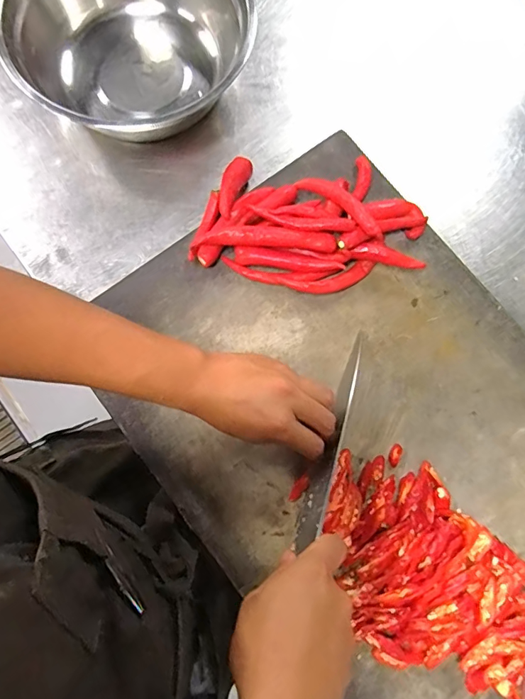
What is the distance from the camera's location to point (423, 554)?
15.29 inches

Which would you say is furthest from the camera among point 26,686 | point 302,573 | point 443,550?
point 443,550

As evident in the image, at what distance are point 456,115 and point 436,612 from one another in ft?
1.742

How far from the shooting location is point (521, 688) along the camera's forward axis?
38.6cm

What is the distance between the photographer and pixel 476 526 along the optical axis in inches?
15.74

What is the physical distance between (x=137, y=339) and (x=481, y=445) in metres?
0.336

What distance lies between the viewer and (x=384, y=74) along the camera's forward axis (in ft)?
1.764

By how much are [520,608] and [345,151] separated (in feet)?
1.542

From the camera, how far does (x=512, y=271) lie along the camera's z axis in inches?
19.28

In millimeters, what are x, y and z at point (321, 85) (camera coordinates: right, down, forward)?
(70, -313, 528)

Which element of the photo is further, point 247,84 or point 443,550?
point 247,84

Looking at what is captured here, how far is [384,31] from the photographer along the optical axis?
1.801 feet

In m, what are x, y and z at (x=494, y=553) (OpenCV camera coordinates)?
(0.212, 0.186, 0.407)

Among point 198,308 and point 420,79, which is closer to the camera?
point 198,308

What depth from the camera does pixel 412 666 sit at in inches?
15.61

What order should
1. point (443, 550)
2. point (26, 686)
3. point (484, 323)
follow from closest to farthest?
1. point (26, 686)
2. point (443, 550)
3. point (484, 323)

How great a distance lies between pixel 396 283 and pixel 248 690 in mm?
365

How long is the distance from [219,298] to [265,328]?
0.056 metres

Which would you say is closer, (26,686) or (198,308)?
(26,686)

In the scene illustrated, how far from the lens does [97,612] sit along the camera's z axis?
0.240 metres

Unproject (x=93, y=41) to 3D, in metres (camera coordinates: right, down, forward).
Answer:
(-0.197, -0.359, 0.518)

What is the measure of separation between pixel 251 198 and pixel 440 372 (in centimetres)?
26.0

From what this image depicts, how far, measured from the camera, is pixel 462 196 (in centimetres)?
50.7
